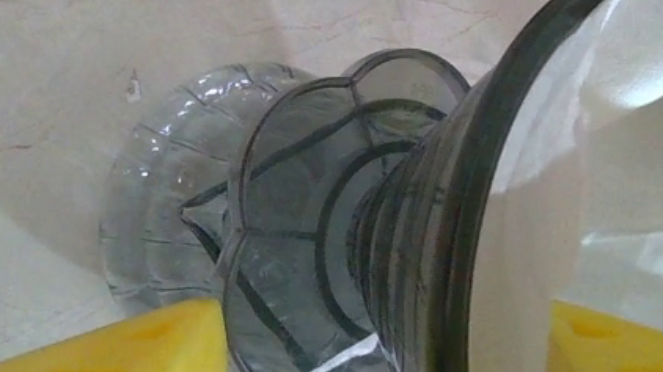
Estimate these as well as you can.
- Is the x-value of the white coffee filter seen at (626, 55) larger than that of the dripper seen at (341, 239) in the image?
- Yes
- Knock the dripper seen at (341, 239) into the white coffee filter seen at (626, 55): which way does the white coffee filter seen at (626, 55) go on camera, right or left?
- Right
- If depth keying removed only the more distant of the white coffee filter seen at (626, 55) and the dripper seen at (341, 239), would the dripper seen at (341, 239) stay in the picture?
- No
